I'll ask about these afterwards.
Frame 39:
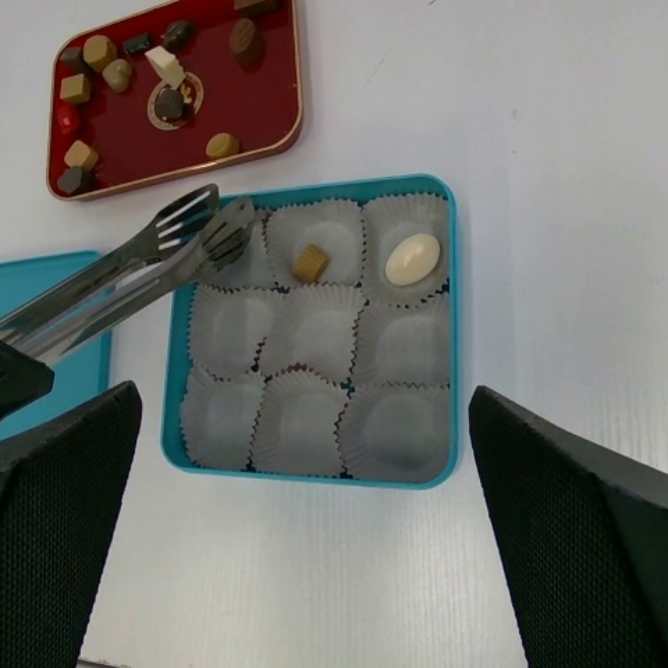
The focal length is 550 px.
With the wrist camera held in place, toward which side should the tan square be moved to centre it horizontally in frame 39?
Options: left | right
right

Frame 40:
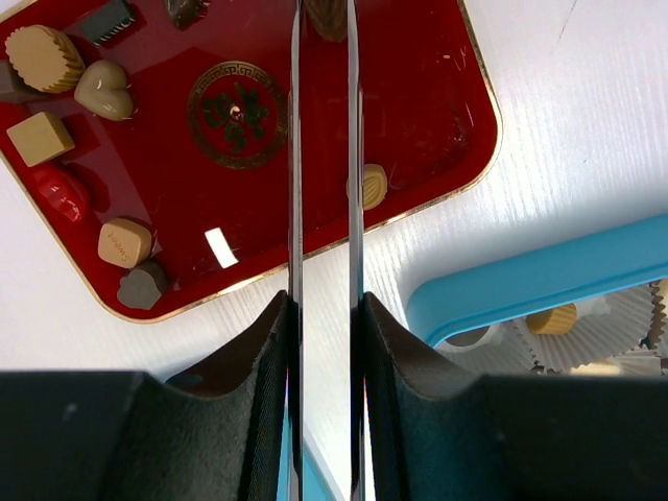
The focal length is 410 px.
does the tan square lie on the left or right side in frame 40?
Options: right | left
left

